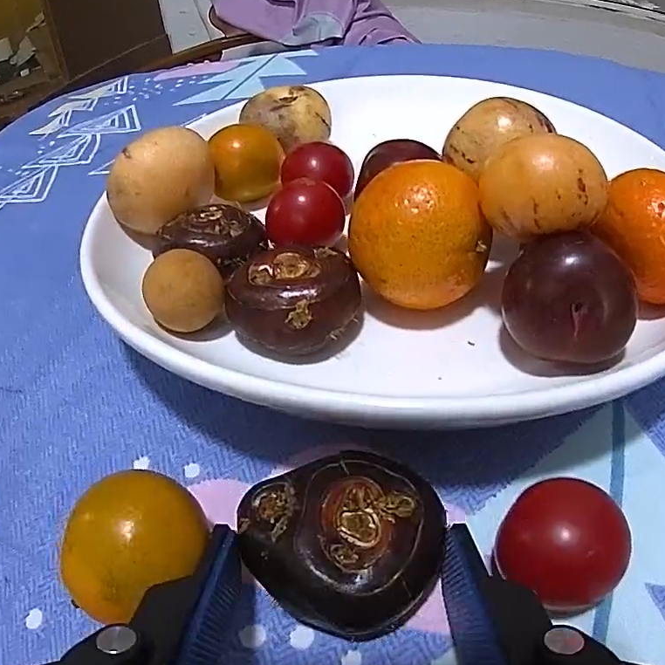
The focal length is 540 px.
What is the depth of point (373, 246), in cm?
15.4
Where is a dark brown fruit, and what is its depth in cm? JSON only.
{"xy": [341, 538], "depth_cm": 11.3}
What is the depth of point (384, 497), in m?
0.118
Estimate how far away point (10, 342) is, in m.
0.205
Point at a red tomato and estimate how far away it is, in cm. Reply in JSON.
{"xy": [565, 538], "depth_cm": 10.3}
